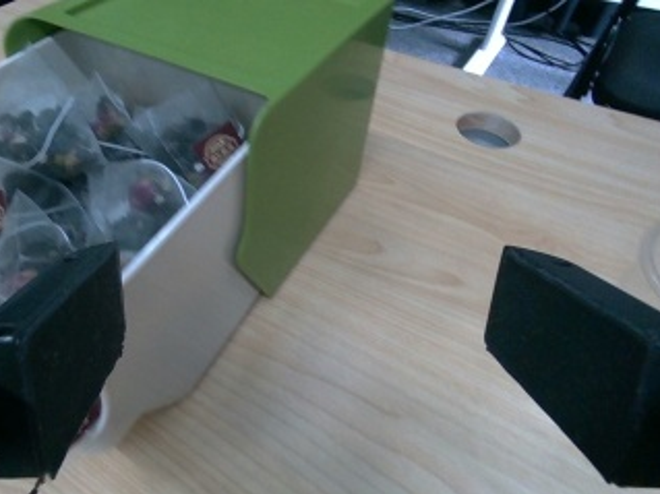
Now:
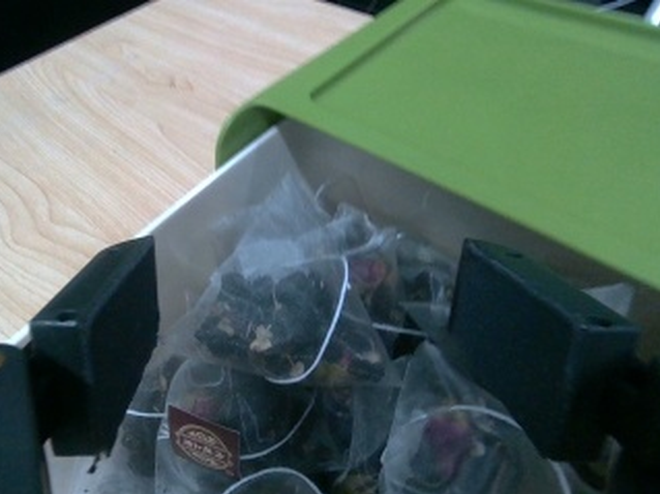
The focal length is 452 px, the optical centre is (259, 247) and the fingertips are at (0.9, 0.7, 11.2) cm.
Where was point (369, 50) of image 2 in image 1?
out of view
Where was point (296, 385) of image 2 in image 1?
[50, 173]
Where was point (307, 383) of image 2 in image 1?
[54, 170]
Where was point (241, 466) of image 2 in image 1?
[13, 220]
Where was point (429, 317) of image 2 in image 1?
[147, 140]
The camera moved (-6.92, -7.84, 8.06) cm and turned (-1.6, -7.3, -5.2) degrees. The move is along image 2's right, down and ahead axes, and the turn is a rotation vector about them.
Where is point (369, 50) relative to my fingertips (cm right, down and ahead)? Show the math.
Match in image 1: out of view, so can't triangulate
Depth ≈ 15.5 cm
Right of the camera = (x - centre x) × depth / focal length = (369 - 259) × 15.5 / 452 = 3.8 cm
Down from the camera = (y - centre y) × depth / focal length = (50 - 247) × 15.5 / 452 = -6.8 cm
From the fingertips = (right, down, depth) - fingertips = (3.8, -6.8, 15.5) - (0.9, 0.7, 11.2) = (2.9, -7.5, 4.3) cm
Between the fingers? no
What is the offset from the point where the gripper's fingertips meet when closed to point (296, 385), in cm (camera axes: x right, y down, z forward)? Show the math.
Match in image 1: (50, 173)
Lens distortion: small
With the camera's turn undone = (50, 173) rotated by (1.6, 7.3, 5.2) degrees = (123, 148)
Parallax in y = 148 - 385 = -237 px
Pixels from centre = 148 - 247 = -99 px
Depth = (focal length × move down - pixels from centre × move ahead) / parallax = (452 × (-7.84) - (-99) × 8.06) / (-237) = (-3543.68 - (-797.94)) / (-237) = -2745.74 / (-237) = 11.6 cm
Right of the camera = (x - centre x) × depth / focal length = (296 - 259) × 11.6 / 452 = 0.9 cm
Down from the camera = (y - centre y) × depth / focal length = (385 - 247) × 11.6 / 452 = 3.5 cm
From the fingertips = (right, down, depth) - fingertips = (0.9, 3.5, 11.6) - (0.9, 0.7, 11.2) = (0.0, 2.8, 0.4) cm
Between the fingers? no
